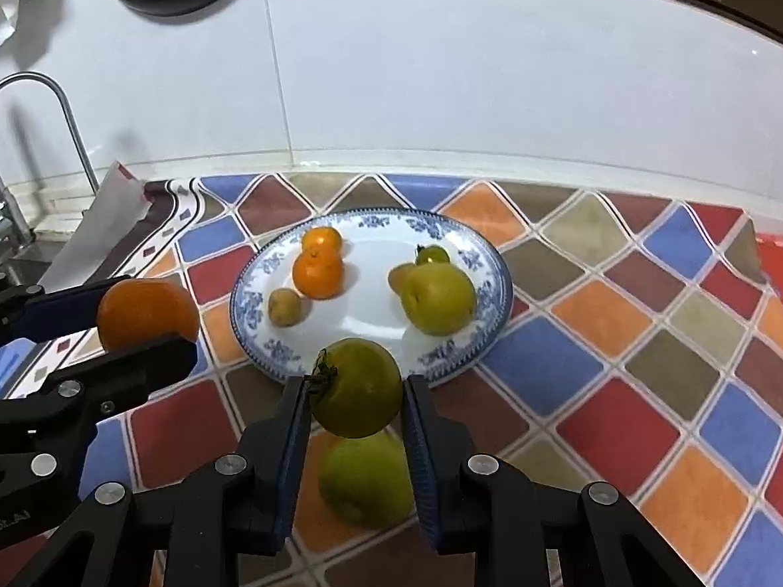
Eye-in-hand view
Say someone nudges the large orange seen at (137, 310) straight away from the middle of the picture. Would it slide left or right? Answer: Left
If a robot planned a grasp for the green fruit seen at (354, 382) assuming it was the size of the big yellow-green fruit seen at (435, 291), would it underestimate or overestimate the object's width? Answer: Overestimate
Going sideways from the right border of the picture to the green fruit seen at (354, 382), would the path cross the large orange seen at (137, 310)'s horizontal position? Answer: No
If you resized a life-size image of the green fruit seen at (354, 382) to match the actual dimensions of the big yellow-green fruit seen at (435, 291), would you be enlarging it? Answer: Yes
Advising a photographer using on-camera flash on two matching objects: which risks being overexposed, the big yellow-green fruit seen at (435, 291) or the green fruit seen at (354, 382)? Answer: The green fruit
